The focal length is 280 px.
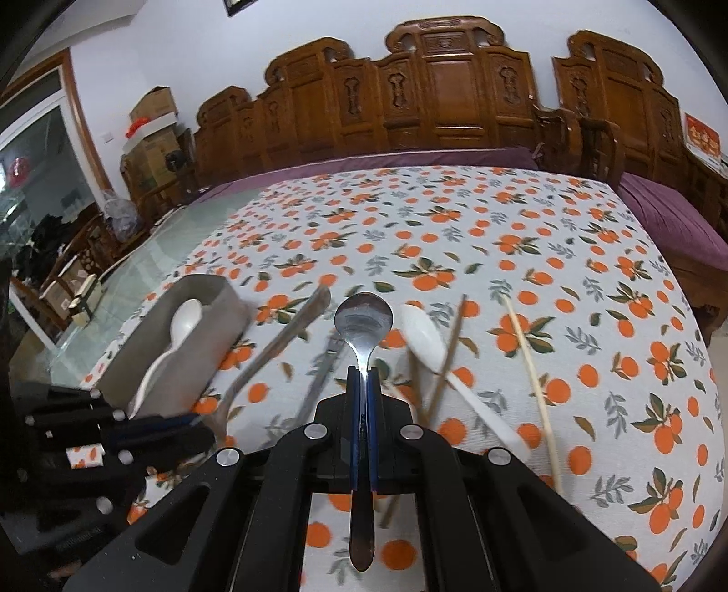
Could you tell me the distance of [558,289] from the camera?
231mm

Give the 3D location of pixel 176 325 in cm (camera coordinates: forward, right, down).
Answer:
(29.1, -23.0, 2.3)

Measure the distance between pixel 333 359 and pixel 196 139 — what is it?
2138 millimetres

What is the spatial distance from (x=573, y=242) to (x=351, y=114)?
119.6cm

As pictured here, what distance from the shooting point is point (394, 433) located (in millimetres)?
81

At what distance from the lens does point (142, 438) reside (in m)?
0.09

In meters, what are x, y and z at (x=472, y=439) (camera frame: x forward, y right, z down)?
(0.161, 0.073, 0.088)

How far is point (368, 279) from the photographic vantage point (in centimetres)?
30.4

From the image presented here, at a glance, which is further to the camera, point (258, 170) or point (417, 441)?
point (258, 170)

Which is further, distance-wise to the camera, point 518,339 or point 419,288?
point 419,288

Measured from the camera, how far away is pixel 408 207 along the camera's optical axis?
0.41m

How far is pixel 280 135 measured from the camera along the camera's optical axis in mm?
1279

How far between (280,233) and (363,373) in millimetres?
388

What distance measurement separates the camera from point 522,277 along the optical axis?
0.25 metres

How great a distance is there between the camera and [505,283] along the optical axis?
0.829 ft

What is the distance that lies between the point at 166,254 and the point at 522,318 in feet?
2.46

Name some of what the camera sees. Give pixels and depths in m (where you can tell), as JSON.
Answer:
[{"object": "metal spoon", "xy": [363, 314], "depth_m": 0.141}, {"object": "purple cushion", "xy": [674, 219]}, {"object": "pale chopstick", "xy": [533, 378], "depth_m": 0.176}]

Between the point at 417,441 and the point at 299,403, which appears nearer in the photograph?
the point at 417,441
